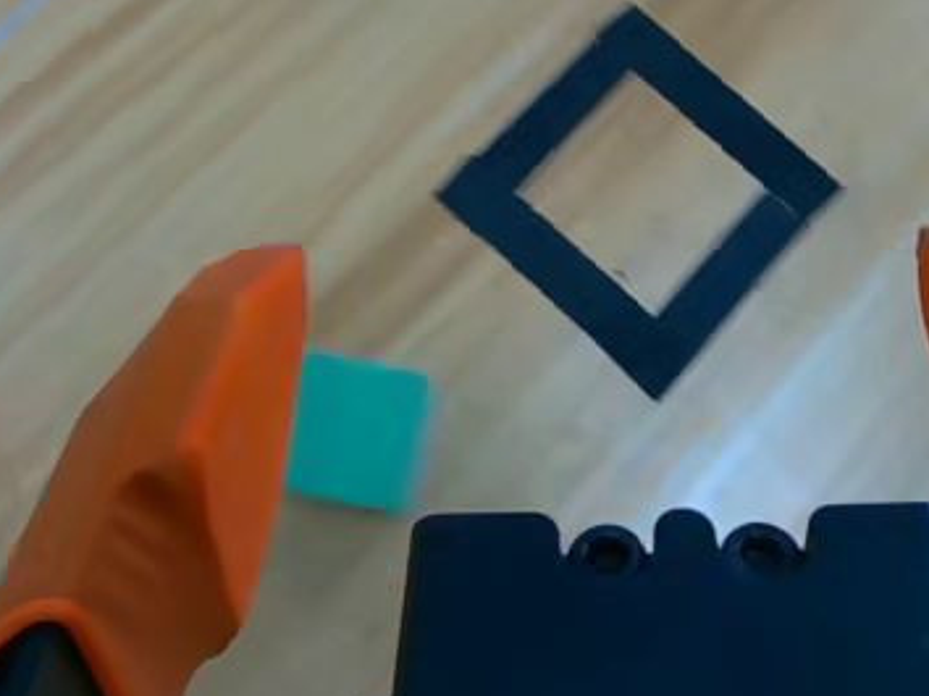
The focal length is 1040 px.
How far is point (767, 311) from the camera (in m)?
0.351
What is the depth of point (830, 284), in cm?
35.5
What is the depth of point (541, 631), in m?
0.070
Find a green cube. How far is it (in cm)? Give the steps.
Position in the image: (363, 411)
Endpoints: (349, 503), (372, 363)
Size in the image = √((372 − 349)² + (503 − 363)²) = 142 px
Physical size ≈ 4.0 cm
Distance from the camera = focal length × physical size / size in the image = 1040 × 4.0 / 142 = 29.3 cm
